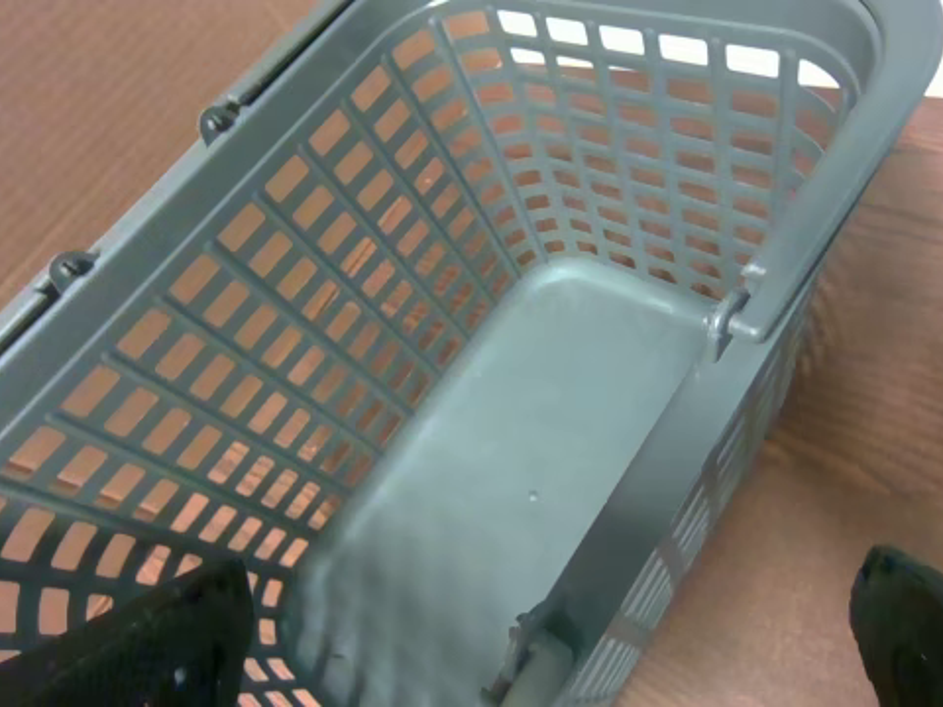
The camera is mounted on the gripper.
Quick check: fingertips to the grey basket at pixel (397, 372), along the approach axis, how far, in mm? Answer in JSON.
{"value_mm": 346}
how far left-right is the grey basket relative to the hand
Use mm. Answer in JSON. Positive means right.
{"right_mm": -112}
